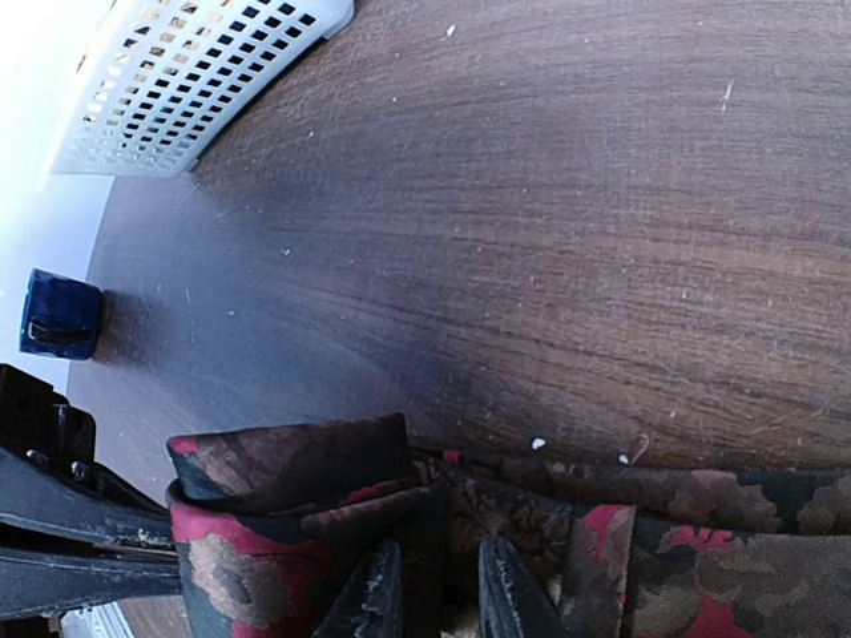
Say whether the dark blue mug is less than 300 mm from the pincer tips.
[A] Yes
[B] No
Answer:
B
